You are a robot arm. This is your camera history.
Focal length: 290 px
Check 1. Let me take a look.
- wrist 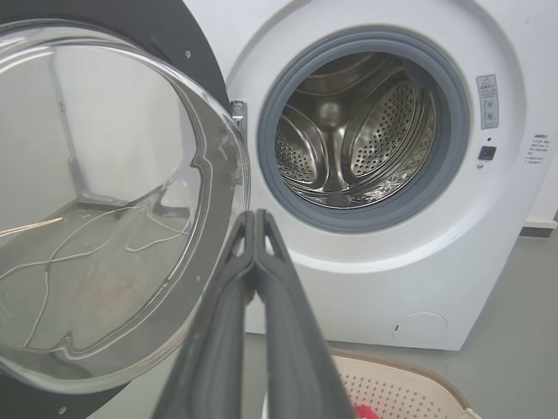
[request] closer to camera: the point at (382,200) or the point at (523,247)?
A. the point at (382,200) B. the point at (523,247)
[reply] A
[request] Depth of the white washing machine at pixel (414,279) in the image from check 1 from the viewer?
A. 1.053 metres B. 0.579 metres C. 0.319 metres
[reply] B
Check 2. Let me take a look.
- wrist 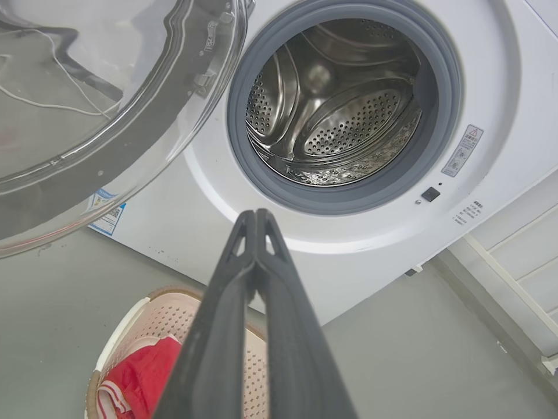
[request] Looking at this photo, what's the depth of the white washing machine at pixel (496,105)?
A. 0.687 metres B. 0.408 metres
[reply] B
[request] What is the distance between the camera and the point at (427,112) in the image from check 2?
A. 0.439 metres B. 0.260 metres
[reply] A
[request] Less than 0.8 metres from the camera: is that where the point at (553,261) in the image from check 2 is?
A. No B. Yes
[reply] A
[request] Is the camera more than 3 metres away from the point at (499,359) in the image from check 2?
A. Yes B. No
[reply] B
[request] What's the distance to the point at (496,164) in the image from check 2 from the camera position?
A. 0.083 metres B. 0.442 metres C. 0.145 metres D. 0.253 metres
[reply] B
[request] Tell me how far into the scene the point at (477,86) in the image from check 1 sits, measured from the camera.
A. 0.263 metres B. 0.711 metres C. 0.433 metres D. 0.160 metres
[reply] C
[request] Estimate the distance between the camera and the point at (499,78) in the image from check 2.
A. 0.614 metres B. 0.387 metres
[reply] B
